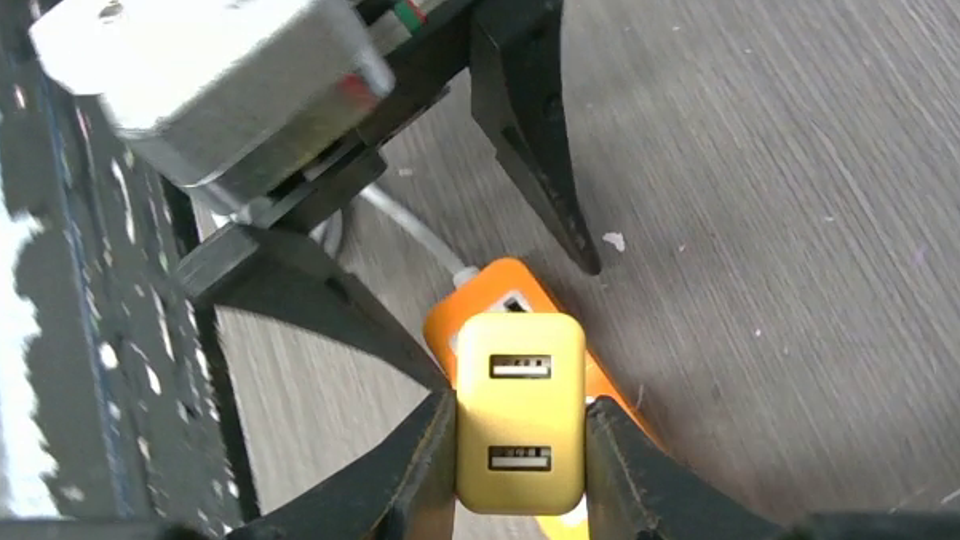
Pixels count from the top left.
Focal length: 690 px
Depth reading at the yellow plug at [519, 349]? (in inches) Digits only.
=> 5.4
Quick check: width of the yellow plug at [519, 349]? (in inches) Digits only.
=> 1.0
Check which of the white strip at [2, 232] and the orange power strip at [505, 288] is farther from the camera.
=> white strip
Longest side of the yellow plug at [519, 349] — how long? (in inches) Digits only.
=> 1.5
